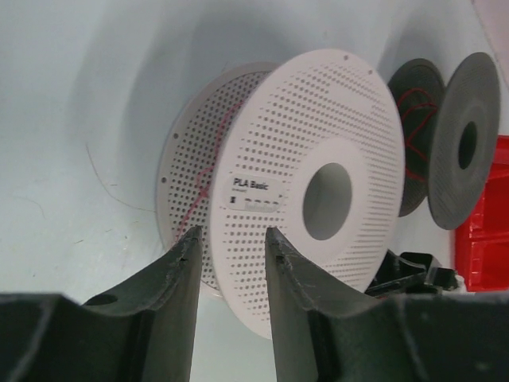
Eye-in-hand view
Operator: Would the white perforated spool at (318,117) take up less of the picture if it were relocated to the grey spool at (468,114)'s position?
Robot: yes
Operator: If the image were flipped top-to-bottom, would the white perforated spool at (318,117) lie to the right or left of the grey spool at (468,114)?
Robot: left
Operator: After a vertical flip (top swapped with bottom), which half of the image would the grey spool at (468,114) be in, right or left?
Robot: right
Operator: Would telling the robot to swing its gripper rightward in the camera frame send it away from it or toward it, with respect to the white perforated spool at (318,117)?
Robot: toward it
